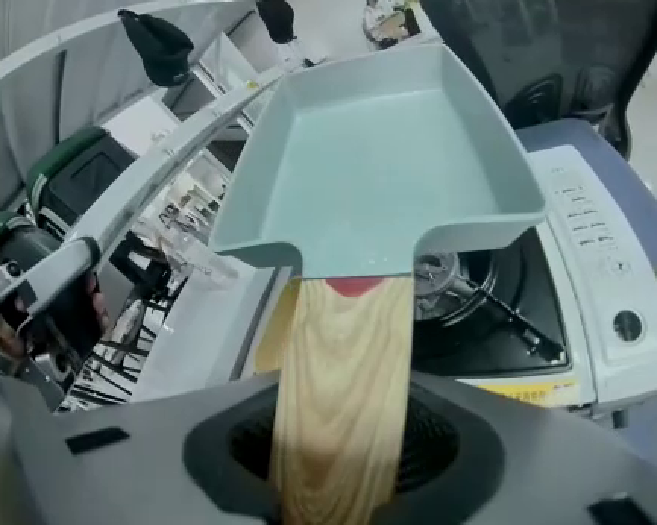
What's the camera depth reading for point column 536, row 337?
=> 11.7 cm
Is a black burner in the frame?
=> yep
